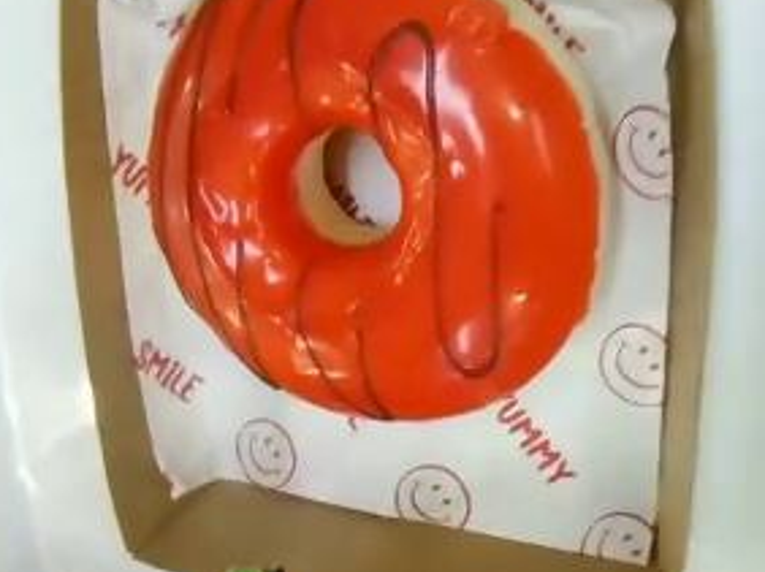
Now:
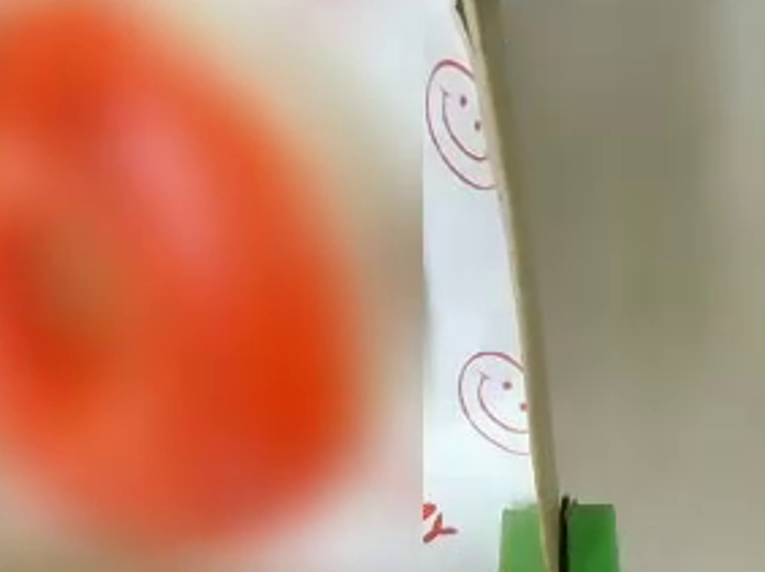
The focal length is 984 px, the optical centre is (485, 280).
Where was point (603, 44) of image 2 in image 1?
out of view
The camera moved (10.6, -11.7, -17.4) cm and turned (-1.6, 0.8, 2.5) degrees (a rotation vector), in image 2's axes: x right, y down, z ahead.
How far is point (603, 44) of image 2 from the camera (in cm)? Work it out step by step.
Same point in image 1: out of view, so can't triangulate
Depth ≈ 27.8 cm
